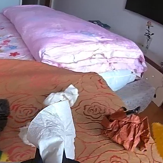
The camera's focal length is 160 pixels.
Find the distance between the white tissue at (x=56, y=129) and the camera. [metres] 0.108 meters
Find the distance between the spot at (x=78, y=106) and the camera. [metres] 0.322 meters
Find the distance between the spot at (x=48, y=154) and the camera. [metres] 0.090 meters
